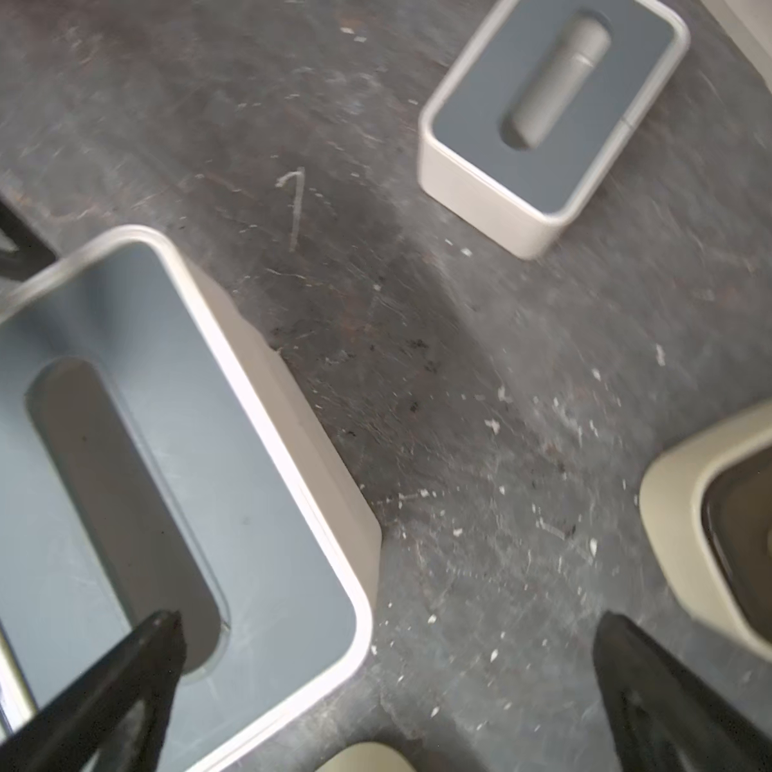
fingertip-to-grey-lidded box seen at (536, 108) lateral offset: Right by 10 cm
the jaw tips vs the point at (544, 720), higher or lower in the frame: Higher
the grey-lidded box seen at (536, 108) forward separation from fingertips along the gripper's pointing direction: 30 cm
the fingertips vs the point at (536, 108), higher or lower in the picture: Lower
